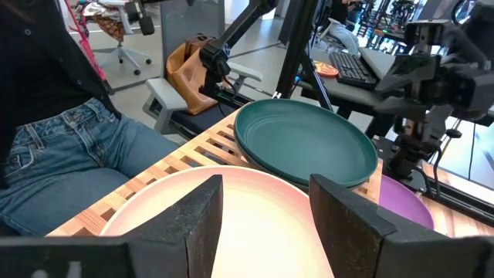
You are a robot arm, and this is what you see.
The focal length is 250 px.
(1) Quick one: depth of the teal plate at <305, 143>? Give it in cm. Tell me briefly.
Solution: It's roughly 35 centimetres from the lens.
(2) Which way is the teal plate at <305, 143> from the fingertips, left or right, and how far? Give it in cm. Tell me briefly.
Solution: I'd say 7 centimetres to the right.
